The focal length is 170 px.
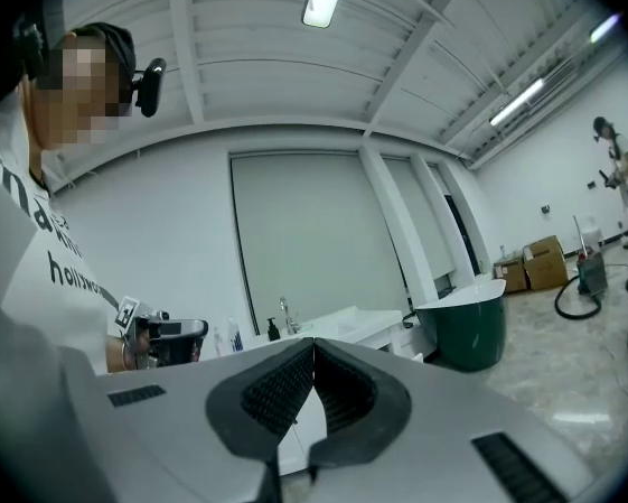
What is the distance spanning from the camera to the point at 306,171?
1.622 m

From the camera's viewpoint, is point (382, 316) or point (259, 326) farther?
point (259, 326)

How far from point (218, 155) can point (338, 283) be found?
1.560 meters

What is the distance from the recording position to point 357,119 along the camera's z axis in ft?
5.421

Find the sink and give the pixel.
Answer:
(336, 323)

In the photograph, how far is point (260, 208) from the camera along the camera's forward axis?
139.7 cm

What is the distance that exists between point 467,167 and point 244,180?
12.288 ft

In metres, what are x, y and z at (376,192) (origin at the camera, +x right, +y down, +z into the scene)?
(0.694, -0.664, 1.761)

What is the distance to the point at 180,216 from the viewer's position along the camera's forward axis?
1084mm

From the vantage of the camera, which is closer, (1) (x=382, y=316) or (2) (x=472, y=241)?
(1) (x=382, y=316)

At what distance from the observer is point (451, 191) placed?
216.5cm

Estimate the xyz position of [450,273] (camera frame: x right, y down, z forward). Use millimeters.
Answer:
(1838, 295, 1889)

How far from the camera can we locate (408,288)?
158.8cm

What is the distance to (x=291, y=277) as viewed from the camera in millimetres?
1319

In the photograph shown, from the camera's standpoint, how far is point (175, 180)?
3.730 ft

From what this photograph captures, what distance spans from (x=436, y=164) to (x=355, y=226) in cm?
213.6

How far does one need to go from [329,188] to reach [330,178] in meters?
0.136

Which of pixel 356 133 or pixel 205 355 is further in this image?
pixel 356 133
